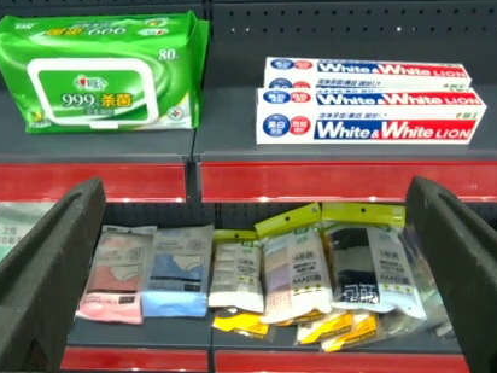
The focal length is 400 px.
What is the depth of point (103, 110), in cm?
39.1
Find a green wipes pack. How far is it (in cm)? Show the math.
Position in the image: (98, 71)
Endpoints: (1, 75), (201, 70)
Span in pixels = sqrt((201 - 1)^2 + (75 - 70)^2) = 200 px
Physical span ≈ 18.6 cm
Depth = focal length * physical span / span in pixels = 400 * 18.6 / 200 = 37.2 cm
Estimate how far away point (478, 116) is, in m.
0.37
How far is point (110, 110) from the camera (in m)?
0.39
